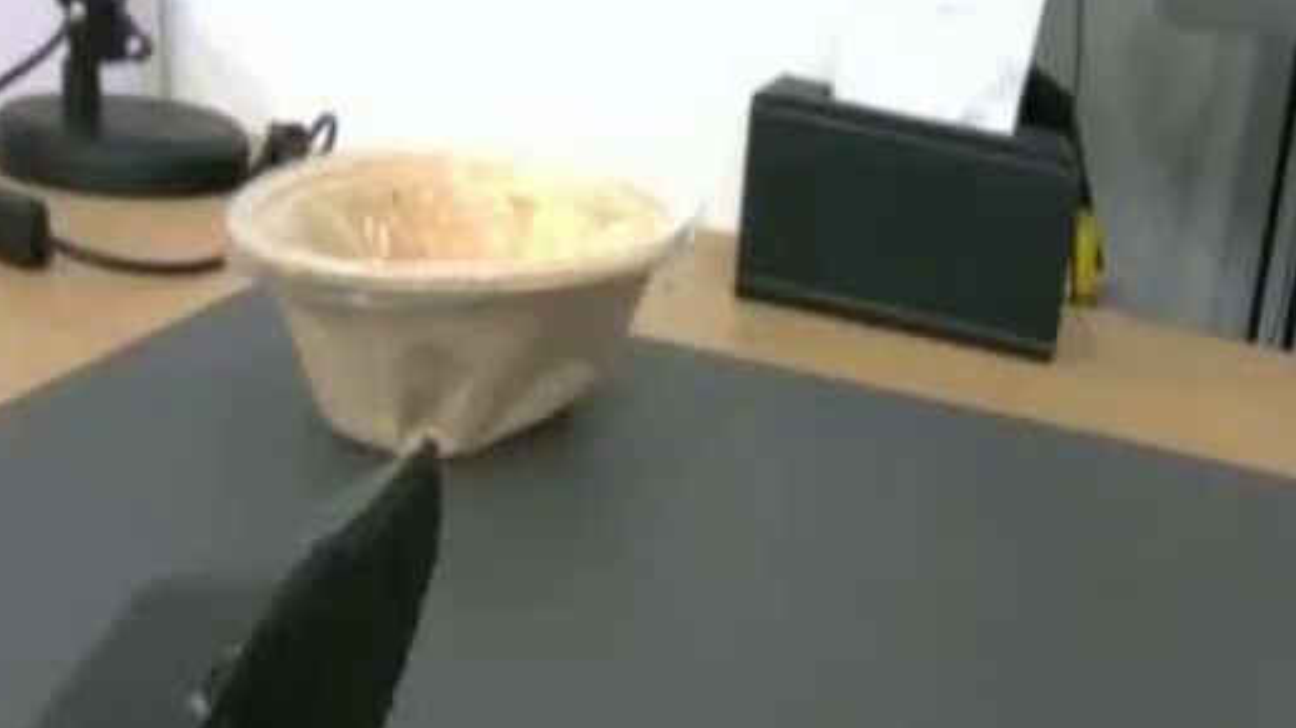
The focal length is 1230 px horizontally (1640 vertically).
the black tissue box at (877, 220) real-world length: 19.4 centimeters
distance from camera to the bowl: 42.4 centimeters
the black tissue box at (877, 220) range from camera: 72.6 centimeters
